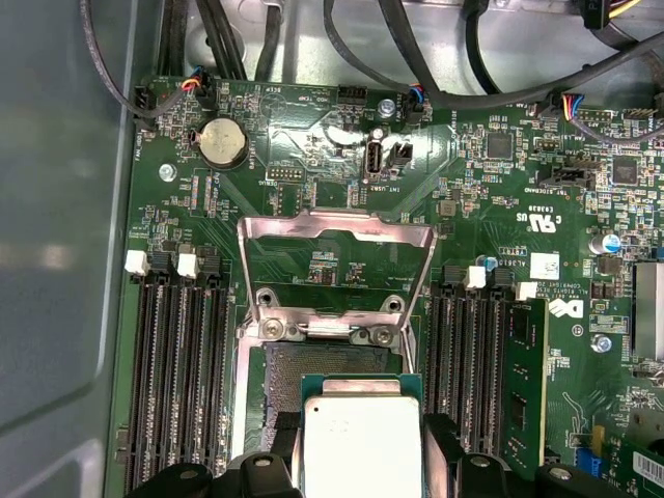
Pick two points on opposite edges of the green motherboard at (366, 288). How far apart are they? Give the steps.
Actual span ~ 22.5 cm
Edges: (123, 288), (634, 288)
Span in pixels = 634 - 123 = 511 px
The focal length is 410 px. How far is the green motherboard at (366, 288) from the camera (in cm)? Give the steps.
Distance = focal length * actual span / span in pixels = 410 * 22.5 / 511 = 18.1 cm
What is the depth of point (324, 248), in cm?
18.0
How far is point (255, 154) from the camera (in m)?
0.181
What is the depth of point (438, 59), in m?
0.199
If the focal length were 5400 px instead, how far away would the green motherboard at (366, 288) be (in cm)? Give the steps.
Distance = focal length * actual span / span in pixels = 5400 * 22.5 / 511 = 237.8 cm
